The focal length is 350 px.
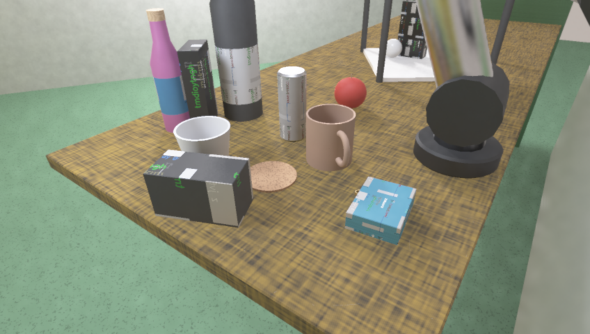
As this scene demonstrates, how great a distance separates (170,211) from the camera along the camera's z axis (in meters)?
0.489

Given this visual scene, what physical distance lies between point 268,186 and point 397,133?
0.310m

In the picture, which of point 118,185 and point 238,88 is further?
point 238,88

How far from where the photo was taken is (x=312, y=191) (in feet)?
1.790

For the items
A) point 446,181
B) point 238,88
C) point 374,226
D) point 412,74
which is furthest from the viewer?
point 412,74

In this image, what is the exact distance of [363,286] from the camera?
15.46 inches

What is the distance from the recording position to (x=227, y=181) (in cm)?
44.2

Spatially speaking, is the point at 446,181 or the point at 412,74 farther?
the point at 412,74

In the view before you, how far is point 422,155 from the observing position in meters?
0.593

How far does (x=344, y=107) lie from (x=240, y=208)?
0.259 m

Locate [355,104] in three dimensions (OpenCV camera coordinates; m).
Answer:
(0.135, -0.140, 0.785)

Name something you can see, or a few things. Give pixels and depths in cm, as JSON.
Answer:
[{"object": "ball", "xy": [393, 48], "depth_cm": 108.6}, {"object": "box", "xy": [380, 210], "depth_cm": 45.9}, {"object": "mug", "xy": [330, 136], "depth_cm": 55.7}]

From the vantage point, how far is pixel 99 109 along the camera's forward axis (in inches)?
95.70

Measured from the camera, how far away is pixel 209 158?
0.492 m

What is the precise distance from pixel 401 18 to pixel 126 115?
192.0cm

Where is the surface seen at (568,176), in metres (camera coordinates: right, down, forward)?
(0.822, 0.028, 1.048)

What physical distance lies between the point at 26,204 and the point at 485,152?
1789 millimetres

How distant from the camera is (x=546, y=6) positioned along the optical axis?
5.098 ft
